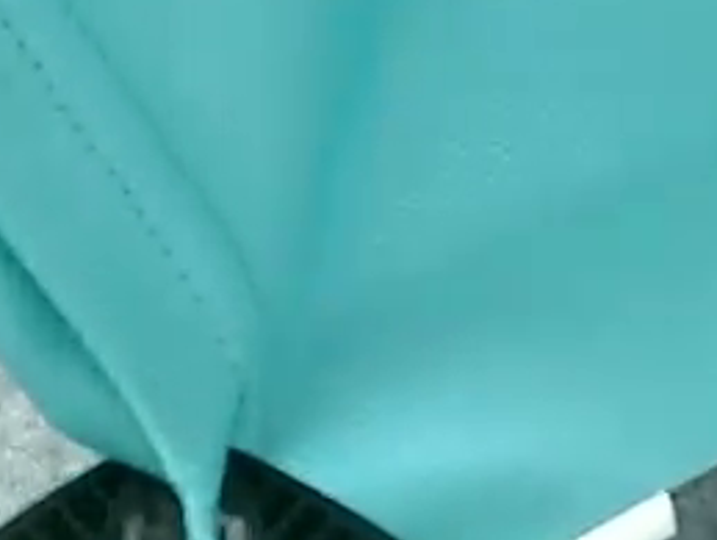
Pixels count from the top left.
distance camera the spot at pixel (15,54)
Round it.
15 centimetres.
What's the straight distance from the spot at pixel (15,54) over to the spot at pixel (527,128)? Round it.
7 centimetres.
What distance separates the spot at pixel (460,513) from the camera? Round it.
19 centimetres.
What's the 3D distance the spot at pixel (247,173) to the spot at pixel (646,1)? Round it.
6 centimetres.
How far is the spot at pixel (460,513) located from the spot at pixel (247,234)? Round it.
6 centimetres.
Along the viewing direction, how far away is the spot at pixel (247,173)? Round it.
16 centimetres.
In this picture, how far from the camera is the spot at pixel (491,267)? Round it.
18 centimetres.
